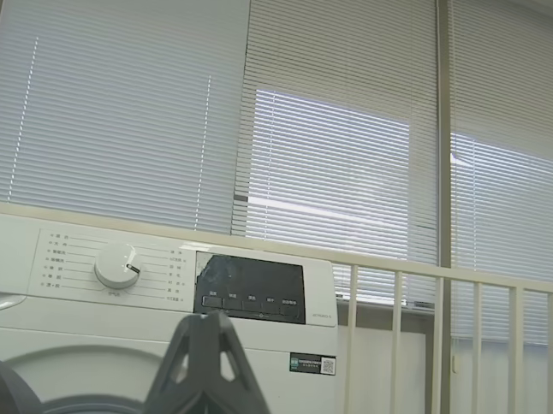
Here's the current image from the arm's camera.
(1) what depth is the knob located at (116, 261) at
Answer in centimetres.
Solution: About 48cm from the camera.
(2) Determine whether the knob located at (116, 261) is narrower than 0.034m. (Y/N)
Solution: N
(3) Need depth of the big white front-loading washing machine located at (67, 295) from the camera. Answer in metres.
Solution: 0.46m from the camera.
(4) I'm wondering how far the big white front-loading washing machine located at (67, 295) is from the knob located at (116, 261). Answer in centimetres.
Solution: Approximately 7cm.
